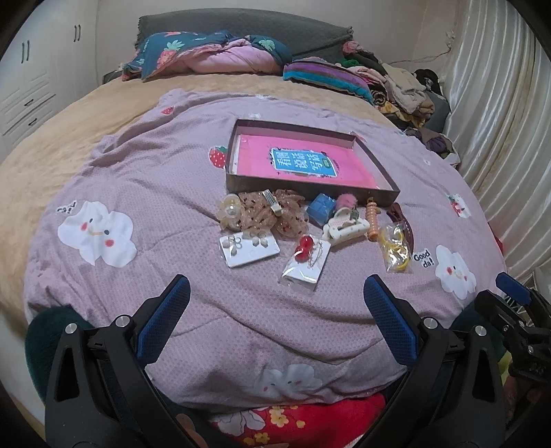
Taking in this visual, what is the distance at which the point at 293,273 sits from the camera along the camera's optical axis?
23.4cm

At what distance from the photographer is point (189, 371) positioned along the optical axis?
154 millimetres

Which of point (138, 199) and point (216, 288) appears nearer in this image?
point (216, 288)

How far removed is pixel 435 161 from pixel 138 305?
929mm

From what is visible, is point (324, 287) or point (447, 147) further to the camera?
point (447, 147)

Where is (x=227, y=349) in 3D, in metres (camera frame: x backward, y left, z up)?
(-0.176, 0.047, -0.127)

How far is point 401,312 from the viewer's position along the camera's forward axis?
7.2 centimetres

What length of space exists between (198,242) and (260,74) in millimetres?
1354

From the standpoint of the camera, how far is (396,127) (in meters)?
0.839

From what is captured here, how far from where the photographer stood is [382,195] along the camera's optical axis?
340 millimetres

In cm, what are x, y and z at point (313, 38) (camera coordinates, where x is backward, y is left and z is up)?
(-148.8, -37.6, 176.7)

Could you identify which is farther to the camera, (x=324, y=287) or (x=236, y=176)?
(x=236, y=176)

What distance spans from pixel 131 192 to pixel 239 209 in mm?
189

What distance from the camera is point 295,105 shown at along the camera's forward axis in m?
0.678

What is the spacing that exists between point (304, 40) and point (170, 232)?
7.194 ft

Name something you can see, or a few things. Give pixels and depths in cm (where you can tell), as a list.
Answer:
- shallow dark box [375,165]: 41.9 cm
- white earring card [249,248]: 24.8 cm
- brown dotted scrunchie [265,214]: 25.8 cm
- orange spiral tie [372,219]

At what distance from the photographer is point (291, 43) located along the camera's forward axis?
151.6 cm

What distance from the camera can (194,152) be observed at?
0.372 m
